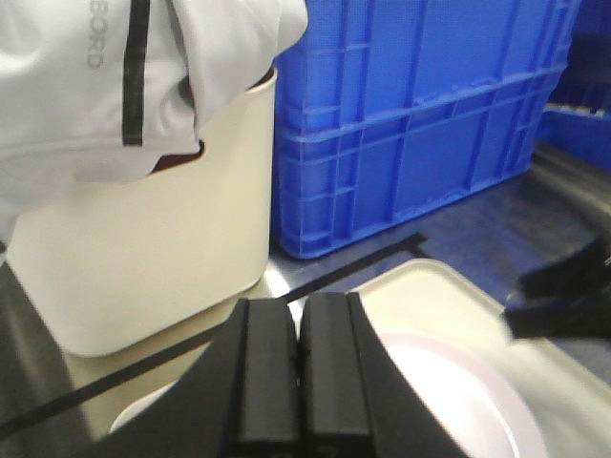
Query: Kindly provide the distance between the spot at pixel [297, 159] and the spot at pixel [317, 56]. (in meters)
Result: 0.103
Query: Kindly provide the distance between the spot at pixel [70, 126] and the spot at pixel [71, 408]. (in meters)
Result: 0.282
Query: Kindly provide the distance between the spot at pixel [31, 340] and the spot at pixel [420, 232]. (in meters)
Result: 0.446
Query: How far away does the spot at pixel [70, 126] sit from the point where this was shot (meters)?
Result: 0.234
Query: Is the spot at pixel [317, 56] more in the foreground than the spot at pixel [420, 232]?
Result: Yes
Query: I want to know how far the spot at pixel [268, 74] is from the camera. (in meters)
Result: 0.405
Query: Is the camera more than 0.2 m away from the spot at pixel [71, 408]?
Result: Yes
